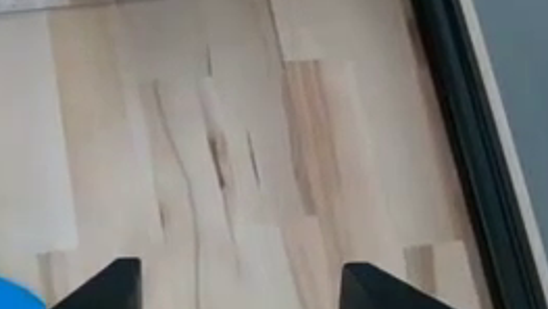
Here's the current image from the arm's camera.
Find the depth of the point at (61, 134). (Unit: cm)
34 cm
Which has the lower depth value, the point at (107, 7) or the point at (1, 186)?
the point at (1, 186)
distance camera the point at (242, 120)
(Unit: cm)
38 cm
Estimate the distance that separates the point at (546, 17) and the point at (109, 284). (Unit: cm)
184 cm
